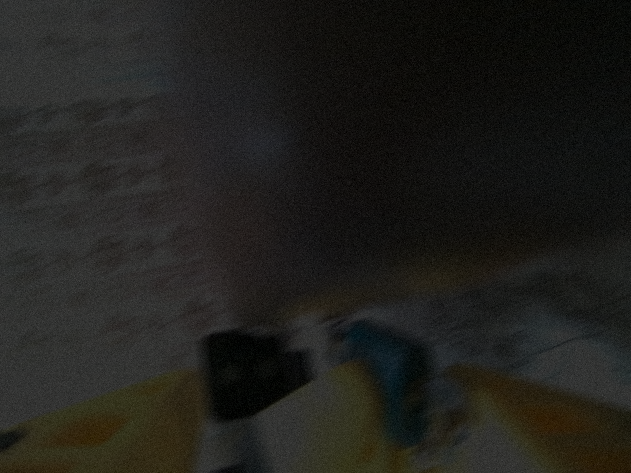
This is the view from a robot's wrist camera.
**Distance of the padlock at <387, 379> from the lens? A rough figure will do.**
91 millimetres

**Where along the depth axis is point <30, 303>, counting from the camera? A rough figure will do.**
648 millimetres

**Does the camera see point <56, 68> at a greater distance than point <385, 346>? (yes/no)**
yes

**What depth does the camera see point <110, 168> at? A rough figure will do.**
710 millimetres

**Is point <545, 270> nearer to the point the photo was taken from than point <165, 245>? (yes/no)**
yes

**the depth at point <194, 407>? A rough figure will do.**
88 millimetres

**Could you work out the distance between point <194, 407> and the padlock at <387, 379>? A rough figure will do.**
45 millimetres

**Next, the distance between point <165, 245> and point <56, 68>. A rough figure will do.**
368 millimetres

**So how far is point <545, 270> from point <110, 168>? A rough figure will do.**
764 millimetres

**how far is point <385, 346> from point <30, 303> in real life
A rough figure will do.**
756 millimetres

